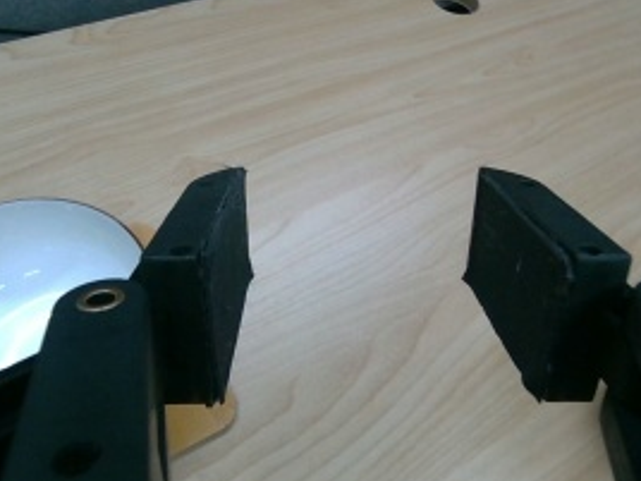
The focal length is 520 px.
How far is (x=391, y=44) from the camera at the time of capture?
456 millimetres

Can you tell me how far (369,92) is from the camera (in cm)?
42.0

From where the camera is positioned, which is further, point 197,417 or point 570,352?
point 197,417

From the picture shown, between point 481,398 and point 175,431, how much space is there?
6.71 inches

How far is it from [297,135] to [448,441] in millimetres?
232

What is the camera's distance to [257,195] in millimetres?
354

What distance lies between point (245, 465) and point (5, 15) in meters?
1.340

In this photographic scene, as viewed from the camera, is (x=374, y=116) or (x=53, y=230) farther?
(x=374, y=116)

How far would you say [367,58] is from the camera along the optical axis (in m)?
0.442

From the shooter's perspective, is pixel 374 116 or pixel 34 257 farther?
pixel 374 116

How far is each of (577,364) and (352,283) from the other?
0.805 ft

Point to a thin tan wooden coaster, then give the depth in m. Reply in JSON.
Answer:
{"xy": [197, 422], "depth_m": 0.271}

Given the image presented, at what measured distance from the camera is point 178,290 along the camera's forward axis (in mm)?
79

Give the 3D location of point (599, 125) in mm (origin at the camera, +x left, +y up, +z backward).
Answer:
(-238, 98, -434)

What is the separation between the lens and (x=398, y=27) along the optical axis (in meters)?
0.469

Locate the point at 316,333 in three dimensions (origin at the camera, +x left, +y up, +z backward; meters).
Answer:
(0.002, -0.055, -0.308)

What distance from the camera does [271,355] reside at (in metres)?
0.298

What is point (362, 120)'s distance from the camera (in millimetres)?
402
